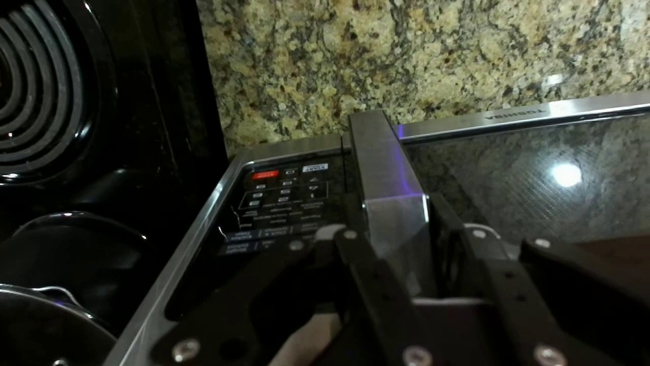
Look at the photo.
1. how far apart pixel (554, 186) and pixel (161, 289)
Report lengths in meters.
About 0.232 meters apart.
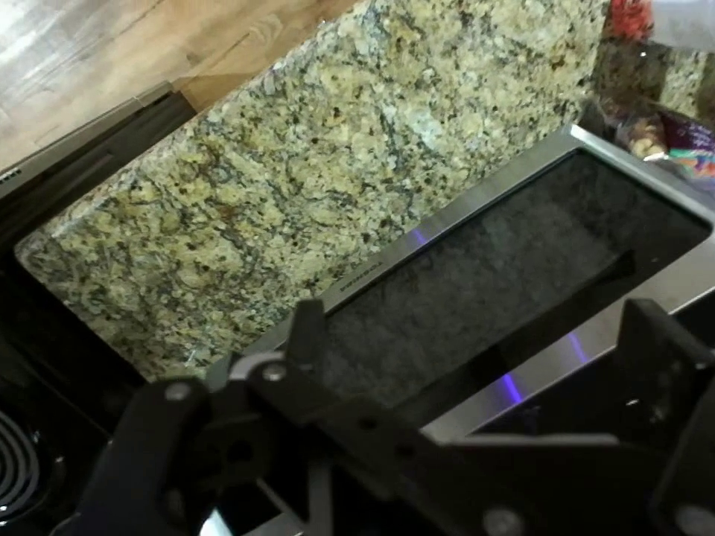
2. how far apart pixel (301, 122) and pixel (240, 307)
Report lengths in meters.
About 0.202 meters apart.
